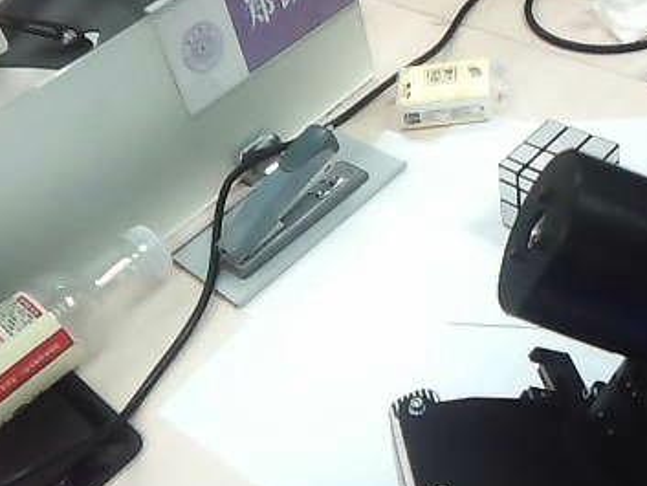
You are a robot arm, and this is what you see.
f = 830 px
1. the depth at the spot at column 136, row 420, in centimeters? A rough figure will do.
Roughly 55 cm
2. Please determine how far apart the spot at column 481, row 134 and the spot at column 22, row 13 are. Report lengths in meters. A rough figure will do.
Roughly 0.47 m
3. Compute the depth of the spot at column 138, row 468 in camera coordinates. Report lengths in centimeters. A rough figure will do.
Roughly 53 cm
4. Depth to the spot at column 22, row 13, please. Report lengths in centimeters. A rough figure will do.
Roughly 83 cm
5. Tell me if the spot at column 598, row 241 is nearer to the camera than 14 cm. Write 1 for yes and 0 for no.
0
